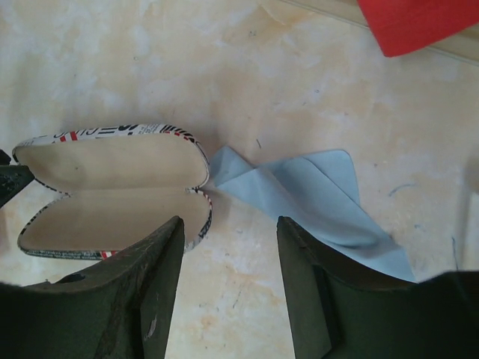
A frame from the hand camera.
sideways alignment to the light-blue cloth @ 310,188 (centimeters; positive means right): 6
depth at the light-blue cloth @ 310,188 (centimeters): 21
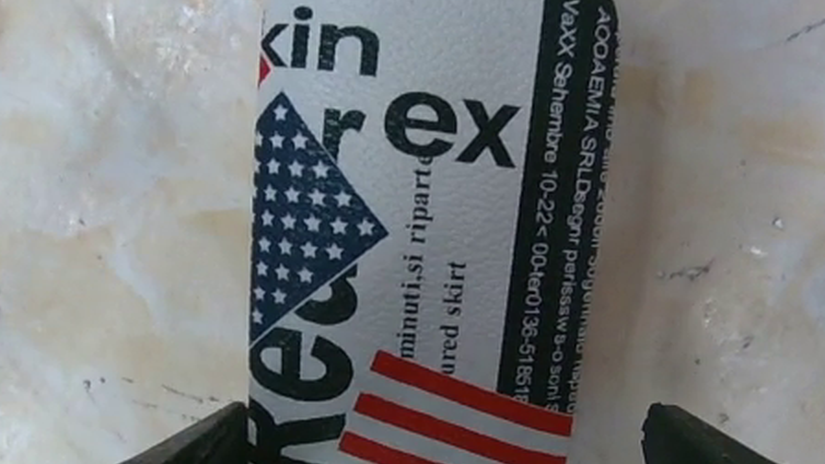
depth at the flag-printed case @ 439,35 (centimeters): 11
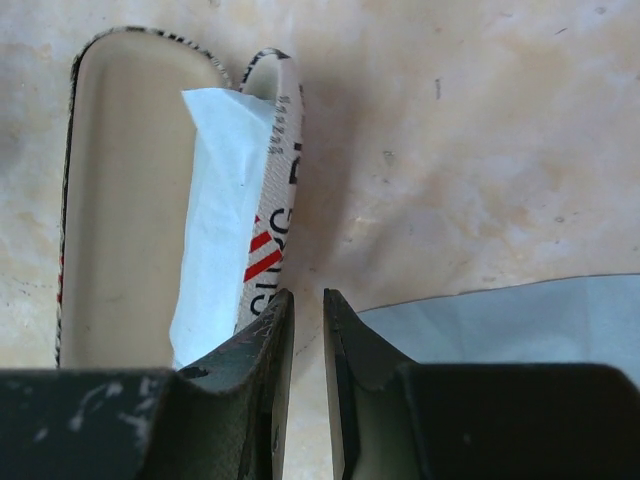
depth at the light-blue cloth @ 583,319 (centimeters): 15
